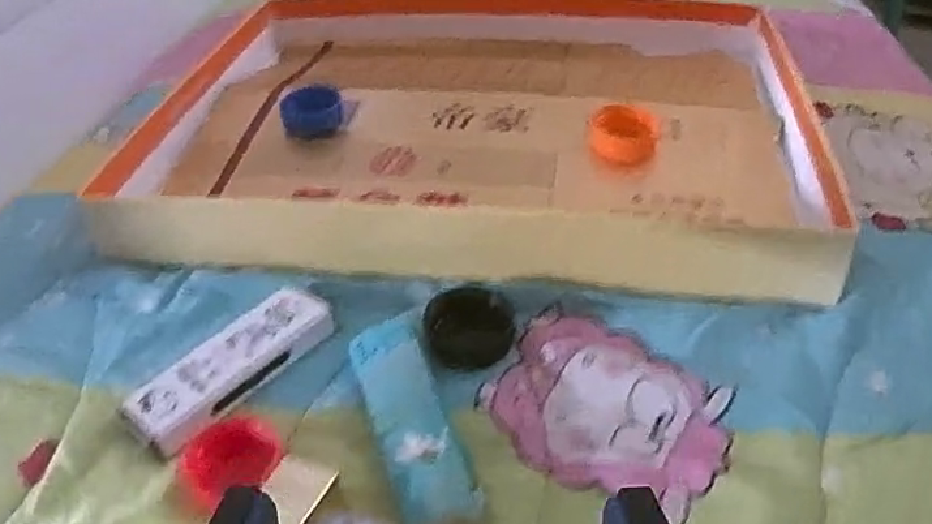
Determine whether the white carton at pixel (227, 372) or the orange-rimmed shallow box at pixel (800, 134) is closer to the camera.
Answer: The white carton is in front.
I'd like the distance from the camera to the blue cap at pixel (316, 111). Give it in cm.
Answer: The depth is 38.0 cm.
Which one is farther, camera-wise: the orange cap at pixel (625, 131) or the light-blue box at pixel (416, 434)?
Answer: The orange cap, it's more distant.
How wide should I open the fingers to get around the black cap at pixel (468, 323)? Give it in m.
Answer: Approximately 0.031 m.
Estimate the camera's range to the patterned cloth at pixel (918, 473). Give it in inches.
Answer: Roughly 8.3 in.
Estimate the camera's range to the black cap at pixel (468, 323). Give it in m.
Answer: Roughly 0.264 m from the viewpoint.
